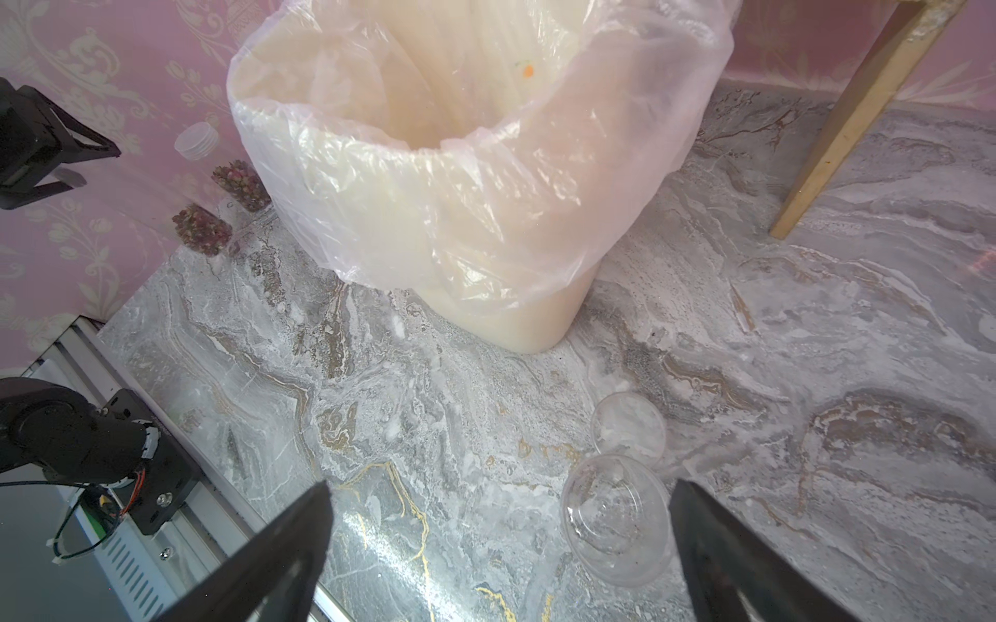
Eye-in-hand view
The TCP, moving up or down in the tool frame to center on the empty jar at pixel column 620, row 529, needs to go 19.8 centimetres down.
Along the gripper's pointing direction, the empty jar at pixel column 620, row 529 lies ahead of the fingertips by 12.1 centimetres.
The TCP must translate sideways to align with the empty jar at pixel column 620, row 529, by 10.0 centimetres to the right.
